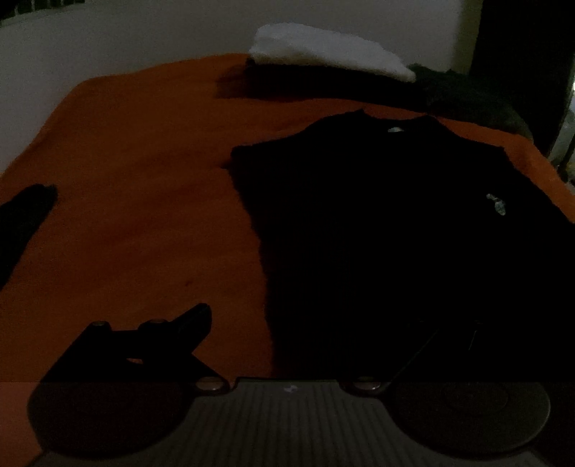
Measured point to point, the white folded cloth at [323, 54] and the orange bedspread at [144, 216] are 45.1 cm apart.
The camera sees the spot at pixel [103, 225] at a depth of 26.9 cm.
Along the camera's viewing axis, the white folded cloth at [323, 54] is 43.2 cm out.
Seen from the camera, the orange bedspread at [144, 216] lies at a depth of 27.8 cm.
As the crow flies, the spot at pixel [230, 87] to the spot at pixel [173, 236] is 42.9 cm.
